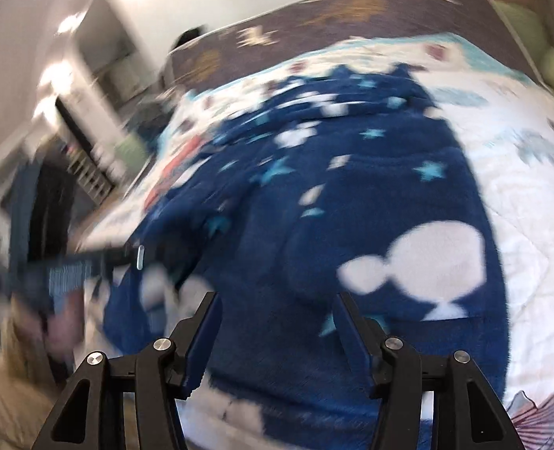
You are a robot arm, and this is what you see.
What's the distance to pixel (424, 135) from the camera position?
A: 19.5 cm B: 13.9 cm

A

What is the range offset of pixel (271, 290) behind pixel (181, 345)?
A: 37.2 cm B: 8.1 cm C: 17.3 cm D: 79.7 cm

B

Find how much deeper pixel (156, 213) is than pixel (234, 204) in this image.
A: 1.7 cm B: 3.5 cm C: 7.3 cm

C

